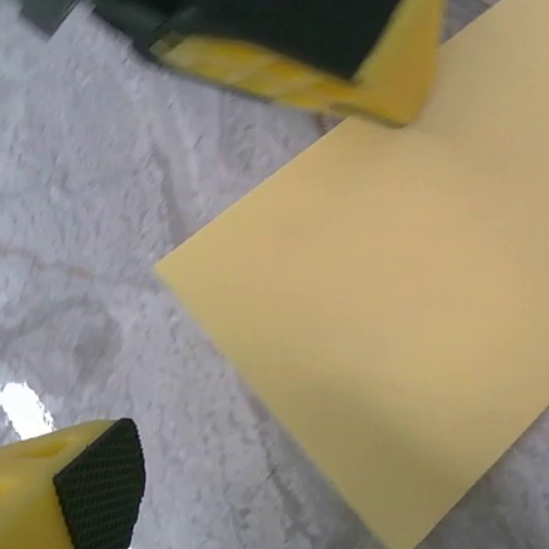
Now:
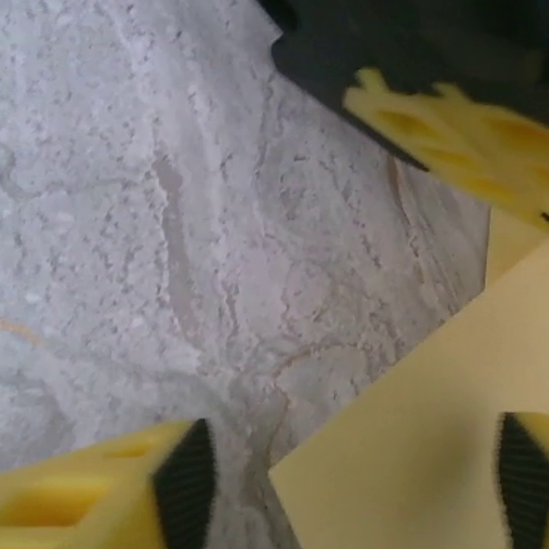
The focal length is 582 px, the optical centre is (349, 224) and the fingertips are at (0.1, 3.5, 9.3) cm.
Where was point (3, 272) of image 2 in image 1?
[69, 240]
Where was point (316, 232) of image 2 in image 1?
[266, 174]
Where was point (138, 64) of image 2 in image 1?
[134, 95]
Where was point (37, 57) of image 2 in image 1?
[73, 108]
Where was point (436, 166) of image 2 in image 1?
[271, 96]
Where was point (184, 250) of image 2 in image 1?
[177, 204]
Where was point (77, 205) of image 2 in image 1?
[107, 191]
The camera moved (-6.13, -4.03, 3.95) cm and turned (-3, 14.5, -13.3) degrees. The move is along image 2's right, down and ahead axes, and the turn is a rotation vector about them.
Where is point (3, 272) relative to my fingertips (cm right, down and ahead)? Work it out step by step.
Same point in image 1: (69, 240)
Lens distortion: small
Corrected for the turn = (69, 240) rotated by (3, -14.5, 13.3) degrees = (-134, 114)
Parallax in y = 114 - 272 = -158 px
Pixels from centre = 114 - 224 = -110 px
Depth = (focal length × move down - pixels from centre × move ahead) / parallax = (582 × (-4.03) - (-110) × 3.95) / (-158) = (-2345.46 - (-434.5)) / (-158) = -1910.96 / (-158) = 12.1 cm
Right of the camera = (x - centre x) × depth / focal length = (3 - 349) × 12.1 / 582 = -7.2 cm
Down from the camera = (y - centre y) × depth / focal length = (272 - 224) × 12.1 / 582 = 1.0 cm
Offset = (right, down, depth) - fingertips = (-7.2, 1.0, 12.1) - (0.1, 3.5, 9.3) = (-7.3, -2.5, 2.8) cm
Would closing now pinch that exact spot? no
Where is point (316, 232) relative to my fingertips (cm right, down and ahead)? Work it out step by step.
Same point in image 1: (266, 174)
Lens distortion: small
Corrected for the turn = (266, 174) rotated by (3, -14.5, 13.3) degrees = (126, 102)
Parallax in x = 126 - 316 = -190 px
Pixels from centre = 126 - 349 = -223 px
Depth = (focal length × move right - pixels from centre × move ahead) / parallax = (582 × (-6.13) - (-223) × 3.95) / (-190) = (-3567.66 - (-880.85)) / (-190) = -2686.81 / (-190) = 14.1 cm
Right of the camera = (x - centre x) × depth / focal length = (316 - 349) × 14.1 / 582 = -0.8 cm
Down from the camera = (y - centre y) × depth / focal length = (232 - 224) × 14.1 / 582 = 0.2 cm
Offset = (right, down, depth) - fingertips = (-0.8, 0.2, 14.1) - (0.1, 3.5, 9.3) = (-0.9, -3.3, 4.8) cm
Would closing now pinch that exact spot? no
